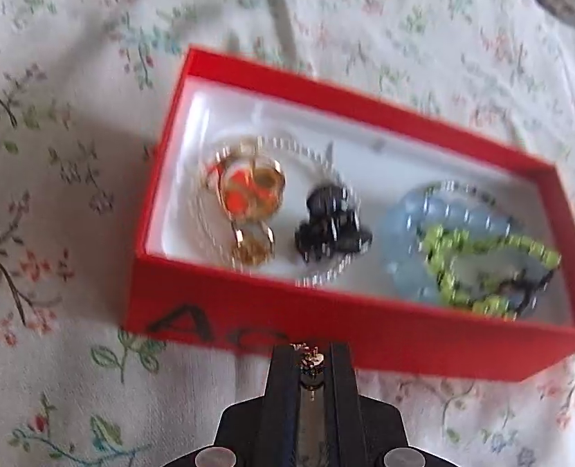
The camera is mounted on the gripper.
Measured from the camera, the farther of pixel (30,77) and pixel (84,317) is pixel (30,77).
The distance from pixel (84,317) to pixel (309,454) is 3.7 in.
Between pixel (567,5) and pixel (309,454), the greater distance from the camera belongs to pixel (567,5).
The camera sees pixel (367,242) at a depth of 6.7 in.
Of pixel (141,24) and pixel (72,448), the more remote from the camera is pixel (141,24).
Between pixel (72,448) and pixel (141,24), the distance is 8.4 in.
